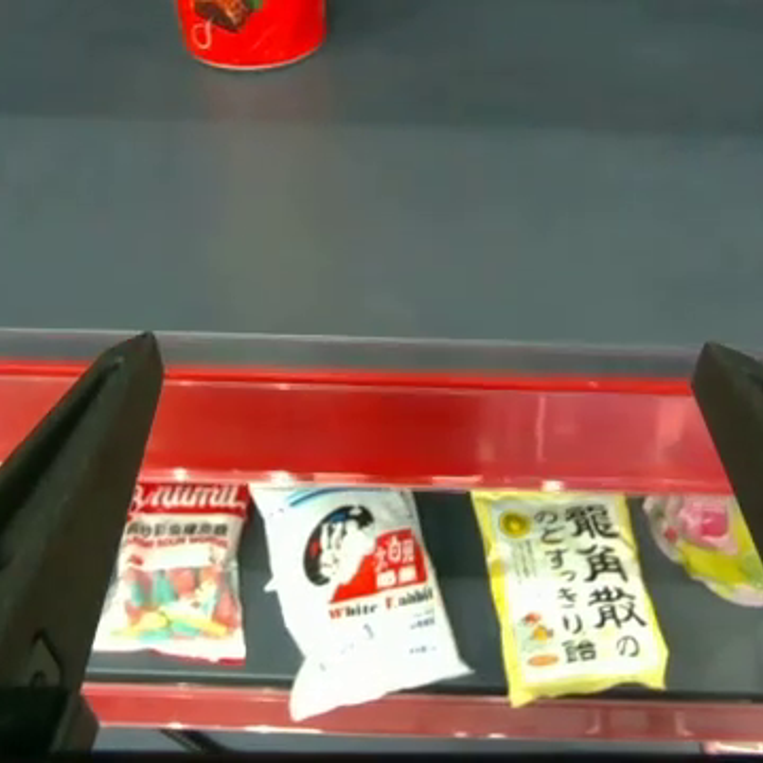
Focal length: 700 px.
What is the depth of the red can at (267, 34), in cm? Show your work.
Physical size ≈ 5.3 cm
Endpoints: (183, 34), (323, 34)
Size in pixels = 323 − 183 = 140 px
Depth = focal length × physical size ÷ size in pixels = 700 × 5.3 ÷ 140 = 26.5 cm
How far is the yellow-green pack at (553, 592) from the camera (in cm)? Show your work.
Physical size ≈ 10.2 cm
Endpoints: (494, 603), (640, 576)
Size in pixels = √((640 − 494)² + (603 − 576)²) = 148 px
Depth = focal length × physical size ÷ size in pixels = 700 × 10.2 ÷ 148 = 48.2 cm
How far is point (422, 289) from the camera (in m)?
0.186
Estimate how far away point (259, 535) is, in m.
0.505
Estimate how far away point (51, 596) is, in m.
0.084
